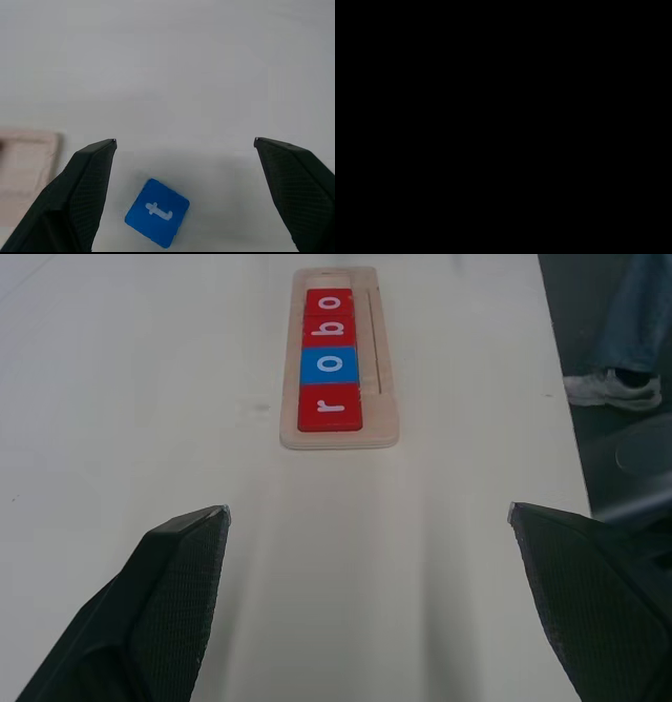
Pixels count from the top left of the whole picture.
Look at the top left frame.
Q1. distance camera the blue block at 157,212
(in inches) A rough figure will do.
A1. About 5 inches

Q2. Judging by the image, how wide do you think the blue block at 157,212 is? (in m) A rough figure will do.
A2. About 0.03 metres

